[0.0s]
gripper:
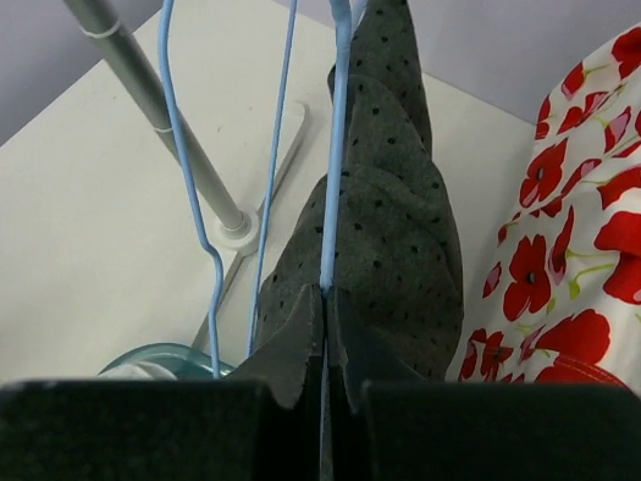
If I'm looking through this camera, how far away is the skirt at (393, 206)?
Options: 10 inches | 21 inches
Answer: 10 inches
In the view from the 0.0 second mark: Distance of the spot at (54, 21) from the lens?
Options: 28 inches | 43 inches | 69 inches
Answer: 28 inches
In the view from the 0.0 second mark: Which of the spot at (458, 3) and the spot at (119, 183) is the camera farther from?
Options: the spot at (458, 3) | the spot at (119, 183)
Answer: the spot at (119, 183)
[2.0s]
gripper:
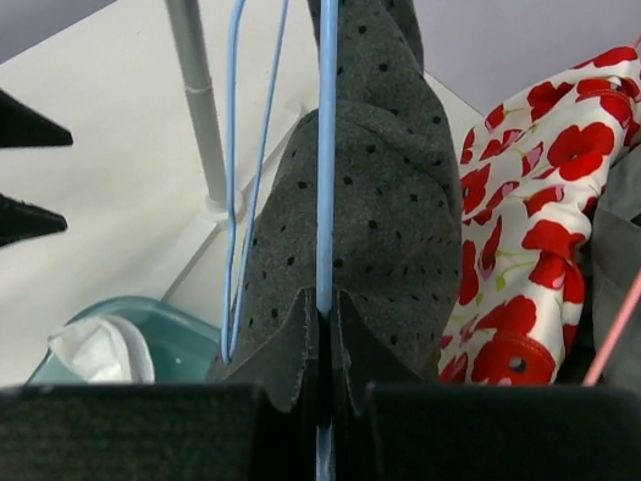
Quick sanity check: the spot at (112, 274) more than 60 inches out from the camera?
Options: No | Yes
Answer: No
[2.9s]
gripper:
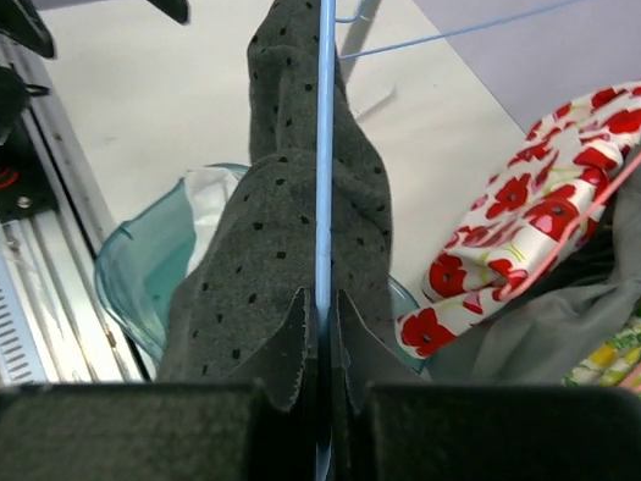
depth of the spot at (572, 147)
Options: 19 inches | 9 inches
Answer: 19 inches
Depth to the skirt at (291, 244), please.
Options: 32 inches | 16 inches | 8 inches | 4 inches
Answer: 8 inches
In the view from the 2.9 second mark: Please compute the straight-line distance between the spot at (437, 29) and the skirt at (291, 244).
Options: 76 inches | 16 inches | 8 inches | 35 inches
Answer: 35 inches
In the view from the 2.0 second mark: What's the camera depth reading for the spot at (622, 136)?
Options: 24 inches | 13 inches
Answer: 13 inches
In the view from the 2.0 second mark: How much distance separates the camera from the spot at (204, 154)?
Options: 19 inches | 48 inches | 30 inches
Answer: 19 inches
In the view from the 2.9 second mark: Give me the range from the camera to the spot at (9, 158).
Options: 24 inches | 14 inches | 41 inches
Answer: 24 inches
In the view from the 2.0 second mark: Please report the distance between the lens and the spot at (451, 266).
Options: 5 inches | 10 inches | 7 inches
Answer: 10 inches
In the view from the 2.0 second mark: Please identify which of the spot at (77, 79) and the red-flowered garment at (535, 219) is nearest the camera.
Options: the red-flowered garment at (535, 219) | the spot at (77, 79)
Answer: the red-flowered garment at (535, 219)
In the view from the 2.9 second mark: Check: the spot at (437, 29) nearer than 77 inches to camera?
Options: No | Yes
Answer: Yes
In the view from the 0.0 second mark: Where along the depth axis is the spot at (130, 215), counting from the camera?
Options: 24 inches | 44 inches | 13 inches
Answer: 24 inches
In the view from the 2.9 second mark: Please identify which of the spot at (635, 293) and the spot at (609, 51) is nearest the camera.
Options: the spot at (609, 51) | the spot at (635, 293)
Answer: the spot at (635, 293)
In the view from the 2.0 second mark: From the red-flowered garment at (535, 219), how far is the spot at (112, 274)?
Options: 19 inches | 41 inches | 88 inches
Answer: 19 inches
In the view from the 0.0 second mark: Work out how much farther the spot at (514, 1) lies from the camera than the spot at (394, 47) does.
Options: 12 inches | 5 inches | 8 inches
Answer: 8 inches
